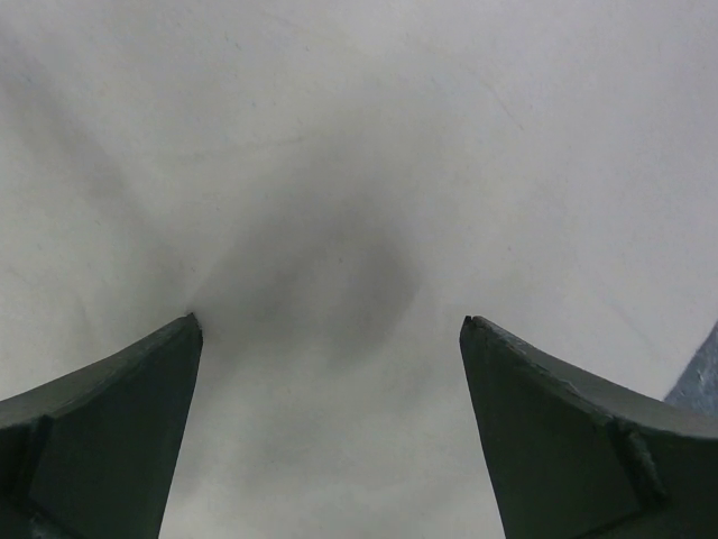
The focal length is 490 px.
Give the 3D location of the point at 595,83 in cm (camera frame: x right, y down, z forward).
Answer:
(9.3, -7.4, 19.6)

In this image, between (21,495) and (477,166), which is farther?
(477,166)

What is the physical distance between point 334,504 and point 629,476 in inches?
5.12

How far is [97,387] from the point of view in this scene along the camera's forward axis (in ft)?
0.283

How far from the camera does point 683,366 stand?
230mm

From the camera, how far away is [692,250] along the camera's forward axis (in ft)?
0.734

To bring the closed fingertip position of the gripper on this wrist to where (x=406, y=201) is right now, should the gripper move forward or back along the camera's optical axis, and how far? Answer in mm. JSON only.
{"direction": "forward", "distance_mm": 24}

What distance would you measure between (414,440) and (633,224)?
13.0 cm

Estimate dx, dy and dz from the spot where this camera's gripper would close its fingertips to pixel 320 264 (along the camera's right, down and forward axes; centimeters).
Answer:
(-0.4, -1.9, 1.4)

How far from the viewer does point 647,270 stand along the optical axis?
0.216 meters

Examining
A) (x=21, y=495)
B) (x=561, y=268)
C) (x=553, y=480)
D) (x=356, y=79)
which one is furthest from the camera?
(x=561, y=268)

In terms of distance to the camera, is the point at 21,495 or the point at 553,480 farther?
the point at 553,480

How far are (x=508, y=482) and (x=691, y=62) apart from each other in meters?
0.201

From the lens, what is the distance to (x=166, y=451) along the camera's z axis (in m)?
0.118

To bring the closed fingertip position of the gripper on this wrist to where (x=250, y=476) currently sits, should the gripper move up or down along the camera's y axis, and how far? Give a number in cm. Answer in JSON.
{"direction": "down", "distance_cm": 5.3}

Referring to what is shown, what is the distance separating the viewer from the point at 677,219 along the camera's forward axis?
0.219 metres

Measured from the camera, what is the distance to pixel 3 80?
5.00 inches

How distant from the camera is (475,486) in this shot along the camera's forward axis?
0.196 metres

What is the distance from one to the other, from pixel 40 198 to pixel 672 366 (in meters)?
0.259

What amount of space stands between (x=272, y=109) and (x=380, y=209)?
0.049 m

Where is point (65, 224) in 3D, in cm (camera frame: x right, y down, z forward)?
(-8.5, -1.3, 13.6)

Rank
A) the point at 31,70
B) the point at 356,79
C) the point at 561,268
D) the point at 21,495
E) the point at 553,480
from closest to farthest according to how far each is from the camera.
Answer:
the point at 21,495
the point at 553,480
the point at 31,70
the point at 356,79
the point at 561,268

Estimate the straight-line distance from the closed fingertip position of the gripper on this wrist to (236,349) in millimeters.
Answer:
33

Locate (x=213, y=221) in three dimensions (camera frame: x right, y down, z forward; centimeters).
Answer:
(-4.6, -1.5, 15.0)

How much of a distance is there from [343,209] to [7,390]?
116mm

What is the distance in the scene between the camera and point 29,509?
0.212 feet
